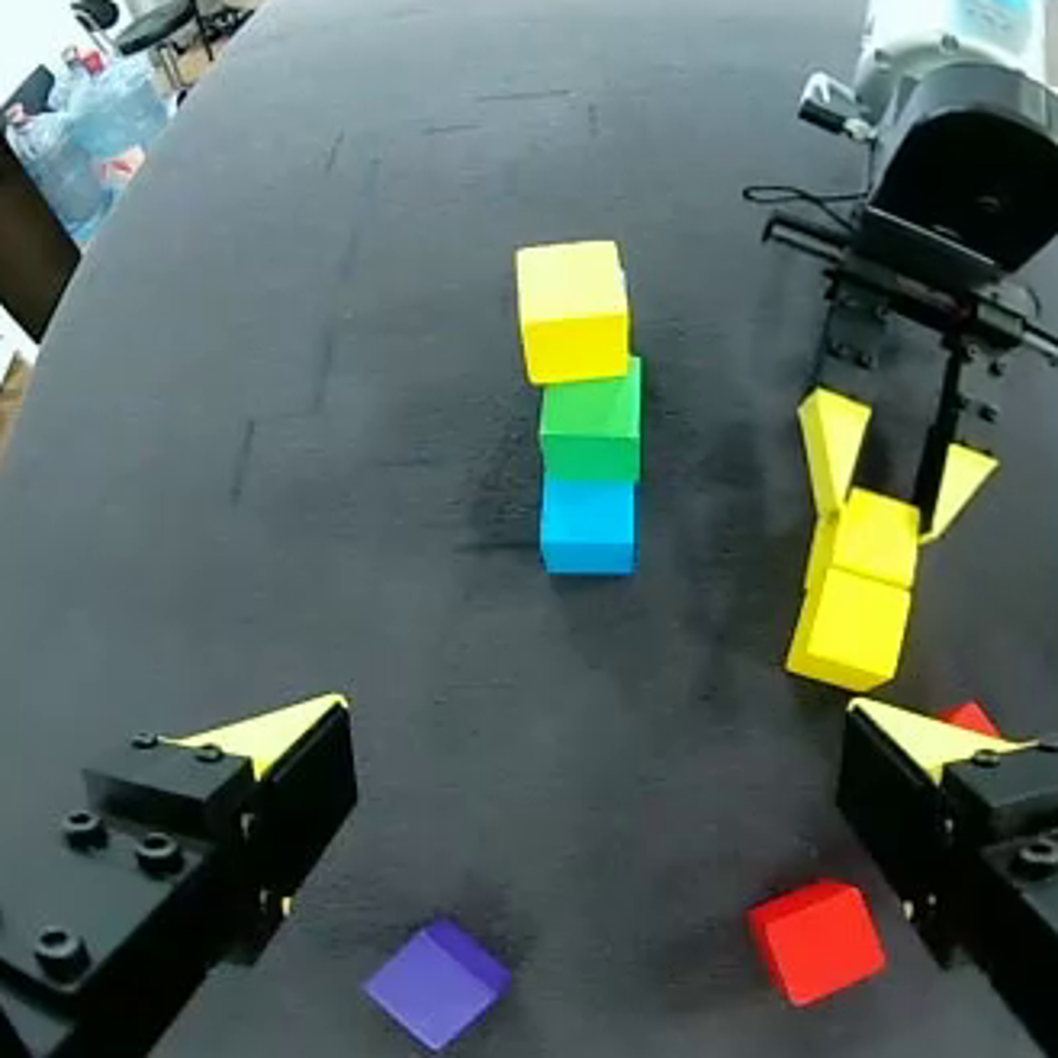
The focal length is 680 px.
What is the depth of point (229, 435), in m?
0.276
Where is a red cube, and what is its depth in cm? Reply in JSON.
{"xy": [815, 937], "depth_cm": 15.3}
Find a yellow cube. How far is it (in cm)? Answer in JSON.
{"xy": [574, 284], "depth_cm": 18.9}
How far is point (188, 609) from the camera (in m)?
0.236
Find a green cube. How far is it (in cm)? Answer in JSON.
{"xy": [586, 416], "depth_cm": 20.3}
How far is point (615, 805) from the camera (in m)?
0.202
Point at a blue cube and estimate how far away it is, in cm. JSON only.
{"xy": [586, 519], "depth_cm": 21.8}
